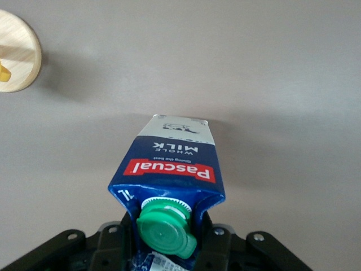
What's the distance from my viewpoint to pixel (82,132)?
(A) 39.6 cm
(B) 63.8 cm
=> A
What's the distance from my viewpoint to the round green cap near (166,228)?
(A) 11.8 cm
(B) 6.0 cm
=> A
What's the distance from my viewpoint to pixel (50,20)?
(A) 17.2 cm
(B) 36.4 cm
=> B
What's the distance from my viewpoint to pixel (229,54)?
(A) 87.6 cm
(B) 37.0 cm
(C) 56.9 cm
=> B
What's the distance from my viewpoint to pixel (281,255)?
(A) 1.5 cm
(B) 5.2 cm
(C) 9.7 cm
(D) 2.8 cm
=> C
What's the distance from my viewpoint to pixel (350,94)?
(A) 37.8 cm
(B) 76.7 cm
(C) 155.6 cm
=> A
